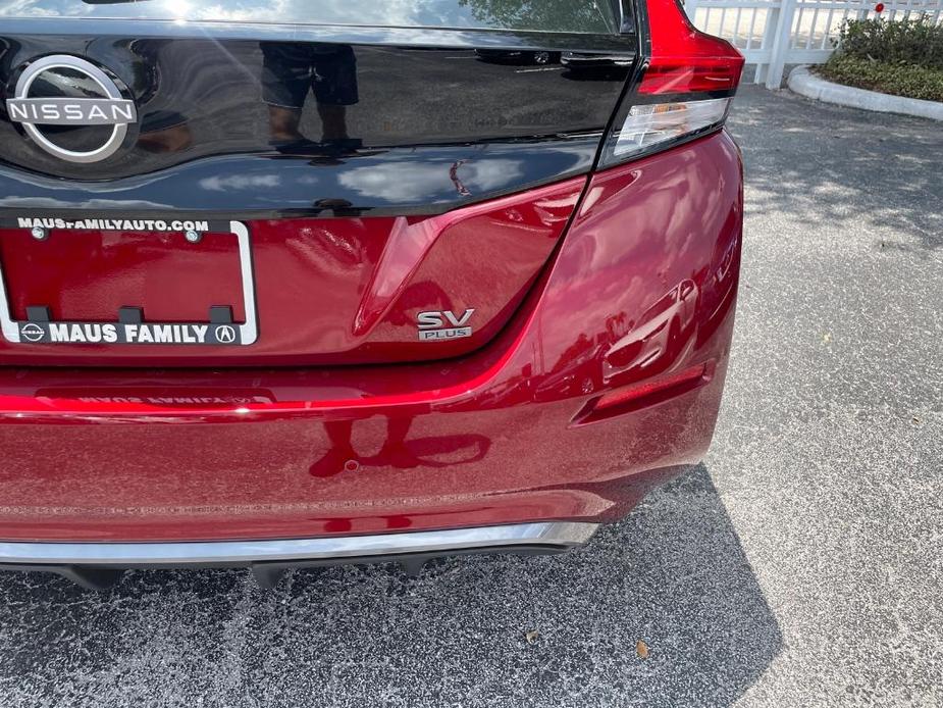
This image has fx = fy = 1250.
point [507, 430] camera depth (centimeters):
168
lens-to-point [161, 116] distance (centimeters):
151
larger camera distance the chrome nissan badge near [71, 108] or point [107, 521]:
point [107, 521]
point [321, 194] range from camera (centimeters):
157
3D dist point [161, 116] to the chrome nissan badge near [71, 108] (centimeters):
10
